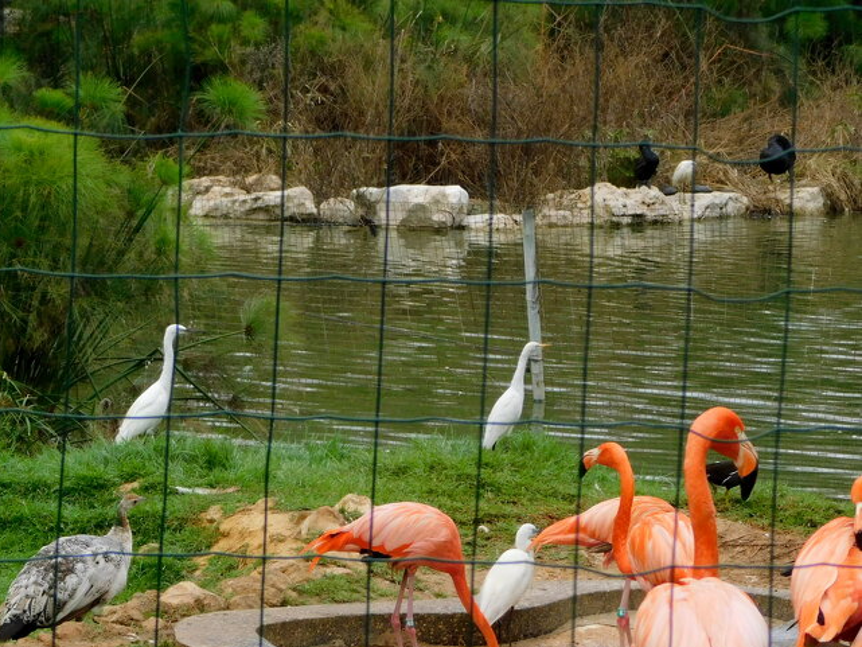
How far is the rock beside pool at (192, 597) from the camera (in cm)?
1427.3
